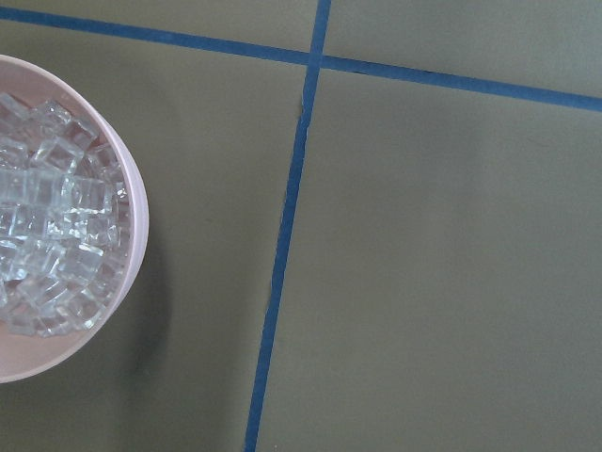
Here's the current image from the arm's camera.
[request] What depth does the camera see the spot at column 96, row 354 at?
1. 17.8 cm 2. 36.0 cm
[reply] 2
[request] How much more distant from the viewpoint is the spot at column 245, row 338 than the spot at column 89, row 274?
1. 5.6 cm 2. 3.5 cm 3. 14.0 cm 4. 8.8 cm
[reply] 1
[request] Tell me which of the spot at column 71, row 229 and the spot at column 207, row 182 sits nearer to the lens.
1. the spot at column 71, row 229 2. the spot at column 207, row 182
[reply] 1
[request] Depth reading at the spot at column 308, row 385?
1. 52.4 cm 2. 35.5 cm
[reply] 2
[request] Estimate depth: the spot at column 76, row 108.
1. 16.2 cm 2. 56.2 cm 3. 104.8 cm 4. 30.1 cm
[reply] 4
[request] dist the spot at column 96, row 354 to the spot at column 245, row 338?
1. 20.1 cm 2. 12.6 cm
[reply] 2
